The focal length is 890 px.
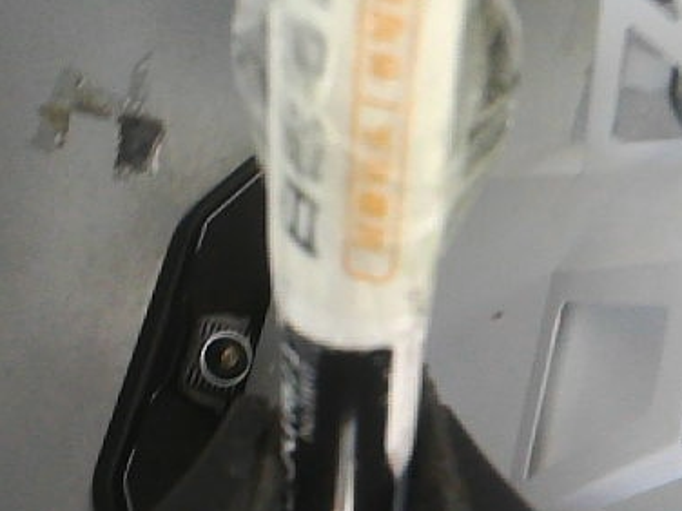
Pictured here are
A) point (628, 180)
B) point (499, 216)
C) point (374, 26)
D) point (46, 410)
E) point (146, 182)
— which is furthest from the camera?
point (146, 182)

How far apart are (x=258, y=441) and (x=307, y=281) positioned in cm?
2.7

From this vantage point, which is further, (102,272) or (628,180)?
(102,272)

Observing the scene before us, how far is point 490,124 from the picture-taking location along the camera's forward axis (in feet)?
0.263

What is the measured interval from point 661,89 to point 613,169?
6.5cm

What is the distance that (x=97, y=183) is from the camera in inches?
39.95

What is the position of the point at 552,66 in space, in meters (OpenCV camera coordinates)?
(0.296, -0.266, 1.251)

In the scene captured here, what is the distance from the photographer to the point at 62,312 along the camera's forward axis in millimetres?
979

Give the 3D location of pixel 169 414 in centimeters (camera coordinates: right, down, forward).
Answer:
(-18.2, 16.9, 94.5)

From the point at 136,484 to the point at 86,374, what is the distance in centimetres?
13.7

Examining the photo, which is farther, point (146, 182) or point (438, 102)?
point (146, 182)

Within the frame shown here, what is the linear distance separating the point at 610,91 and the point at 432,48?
0.484 metres

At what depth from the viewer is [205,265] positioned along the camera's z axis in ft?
3.266

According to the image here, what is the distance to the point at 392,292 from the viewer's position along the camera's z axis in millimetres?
82

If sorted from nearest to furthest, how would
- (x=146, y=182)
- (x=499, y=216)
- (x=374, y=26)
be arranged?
(x=374, y=26) → (x=499, y=216) → (x=146, y=182)

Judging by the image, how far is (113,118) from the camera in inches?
40.61

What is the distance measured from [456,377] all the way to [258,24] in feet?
1.846

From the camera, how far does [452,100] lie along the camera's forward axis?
7.4cm

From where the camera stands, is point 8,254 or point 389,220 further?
point 8,254

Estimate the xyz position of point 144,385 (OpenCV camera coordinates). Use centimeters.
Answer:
(-20.8, 13.7, 94.3)

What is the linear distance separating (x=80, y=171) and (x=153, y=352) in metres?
0.227

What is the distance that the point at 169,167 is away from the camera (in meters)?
1.047

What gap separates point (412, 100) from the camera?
0.072 m
